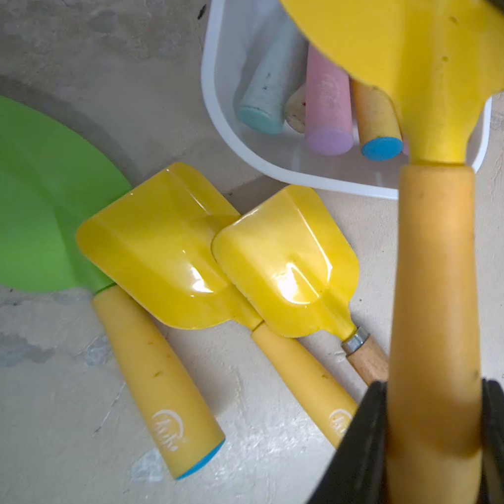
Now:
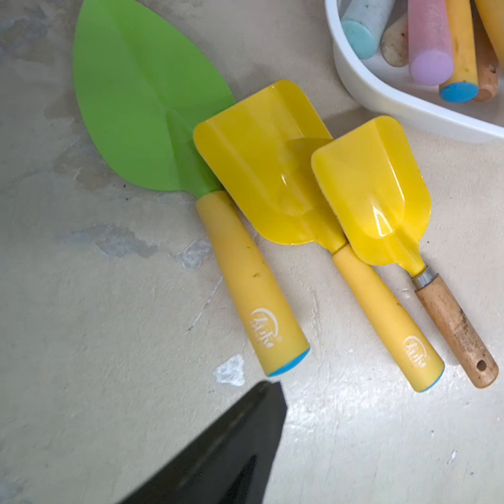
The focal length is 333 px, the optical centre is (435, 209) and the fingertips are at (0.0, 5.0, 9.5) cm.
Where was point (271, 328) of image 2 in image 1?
[175, 430]
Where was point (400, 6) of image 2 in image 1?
[302, 75]
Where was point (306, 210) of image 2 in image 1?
[221, 288]
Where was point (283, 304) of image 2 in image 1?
[193, 398]
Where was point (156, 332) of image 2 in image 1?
[58, 439]
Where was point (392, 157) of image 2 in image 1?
[310, 221]
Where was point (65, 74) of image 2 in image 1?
out of view
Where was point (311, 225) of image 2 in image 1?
[226, 303]
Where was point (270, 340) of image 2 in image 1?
[174, 443]
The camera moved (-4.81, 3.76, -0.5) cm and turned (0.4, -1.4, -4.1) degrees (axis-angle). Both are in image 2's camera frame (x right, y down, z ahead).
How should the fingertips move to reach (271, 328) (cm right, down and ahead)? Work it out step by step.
In image 1: (175, 430)
Lens distortion: small
Without the rotation = (175, 430) rotated by (-0.4, 1.4, 4.1) degrees = (172, 410)
Shift in x = 172 - 271 = -99 px
Pixels from centre = 172 - 435 = -263 px
Depth = (focal length * move right - pixels from centre * move ahead) / shift = (333 * (-4.81) - (-263) * (-0.5)) / (-99) = (-1601.73 - 131.5) / (-99) = -1733.23 / (-99) = 17.5 cm
Right of the camera ≈ -8.6 cm
Down from the camera ≈ 5.9 cm
From the fingertips = (right, down, depth) - fingertips = (-8.6, 5.9, 17.5) - (0.0, 5.0, 9.5) = (-8.6, 0.9, 8.0) cm
Between the fingers? no
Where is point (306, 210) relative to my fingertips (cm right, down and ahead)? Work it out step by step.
In image 1: (221, 288)
Lens distortion: small
Without the rotation = (221, 288) rotated by (-0.4, 1.4, 4.1) degrees = (227, 274)
Shift in x = 227 - 306 = -79 px
Pixels from centre = 227 - 435 = -208 px
Depth = (focal length * move right - pixels from centre * move ahead) / shift = (333 * (-4.81) - (-208) * (-0.5)) / (-79) = (-1601.73 - 104) / (-79) = -1705.73 / (-79) = 21.6 cm
Right of the camera = (x - centre x) * depth / focal length = (306 - 435) * 21.6 / 333 = -8.4 cm
Down from the camera = (y - centre y) * depth / focal length = (210 - 209) * 21.6 / 333 = 0.1 cm
From the fingertips = (right, down, depth) - fingertips = (-8.4, 0.1, 21.6) - (0.0, 5.0, 9.5) = (-8.4, -4.9, 12.1) cm
Between the fingers? no
